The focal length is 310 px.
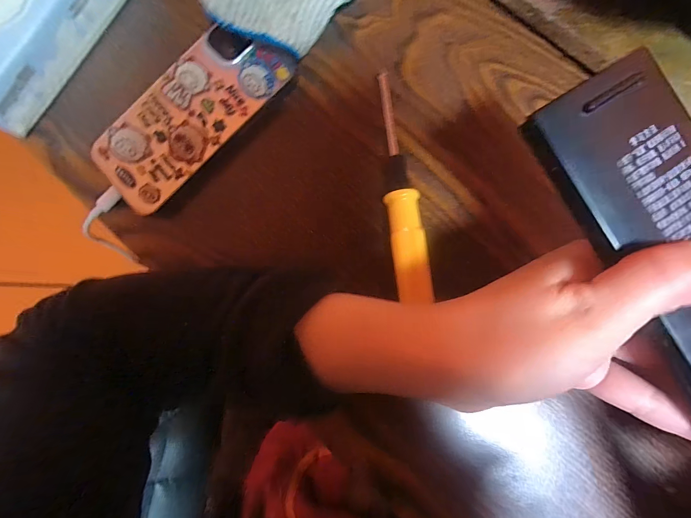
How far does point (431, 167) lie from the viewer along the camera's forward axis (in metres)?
0.198

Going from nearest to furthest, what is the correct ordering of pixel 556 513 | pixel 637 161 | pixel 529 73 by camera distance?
pixel 637 161, pixel 556 513, pixel 529 73

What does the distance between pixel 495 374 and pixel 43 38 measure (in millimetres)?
320

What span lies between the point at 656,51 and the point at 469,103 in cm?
10.8

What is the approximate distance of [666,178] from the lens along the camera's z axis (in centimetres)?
10.1

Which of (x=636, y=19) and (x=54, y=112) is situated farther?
(x=54, y=112)

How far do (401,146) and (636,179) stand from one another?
0.407 feet

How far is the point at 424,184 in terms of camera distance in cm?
19.8

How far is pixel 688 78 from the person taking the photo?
0.180 metres

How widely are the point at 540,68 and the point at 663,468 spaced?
229 mm

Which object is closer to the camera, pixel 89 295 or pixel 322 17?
pixel 89 295

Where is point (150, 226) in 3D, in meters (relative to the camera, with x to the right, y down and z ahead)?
(-0.129, -0.021, 0.208)

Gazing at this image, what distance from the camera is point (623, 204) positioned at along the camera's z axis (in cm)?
10.1

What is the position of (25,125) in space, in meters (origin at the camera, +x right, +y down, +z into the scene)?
(-0.222, -0.093, 0.217)

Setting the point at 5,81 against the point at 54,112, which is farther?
the point at 54,112

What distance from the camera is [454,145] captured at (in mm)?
197

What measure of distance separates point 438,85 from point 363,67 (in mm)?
52

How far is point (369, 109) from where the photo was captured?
0.206 m

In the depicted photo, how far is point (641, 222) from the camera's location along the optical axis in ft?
0.330

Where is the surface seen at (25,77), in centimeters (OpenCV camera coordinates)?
(-21.0, -11.9, 20.5)

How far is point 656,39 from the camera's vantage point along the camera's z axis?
0.183 metres

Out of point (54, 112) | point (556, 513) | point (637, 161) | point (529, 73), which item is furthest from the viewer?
point (54, 112)

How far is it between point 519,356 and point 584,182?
6.2cm
